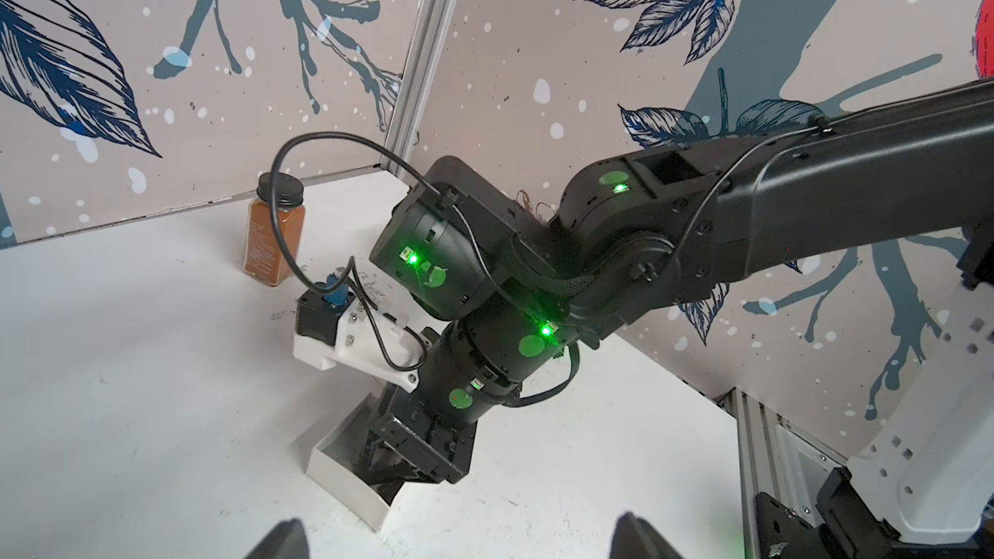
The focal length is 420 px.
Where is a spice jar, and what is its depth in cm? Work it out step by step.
Pixel: (268, 267)
Edge pixels: (263, 281), (285, 173)
Apparent size = √((285 - 263)² + (281 - 173)²) = 110 px
Physical size ≈ 11.1 cm
Distance = focal length · physical size / apparent size = 420 · 11.1 / 110 = 42.4 cm
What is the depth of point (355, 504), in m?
0.316
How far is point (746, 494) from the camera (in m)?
0.510
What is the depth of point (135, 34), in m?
0.405
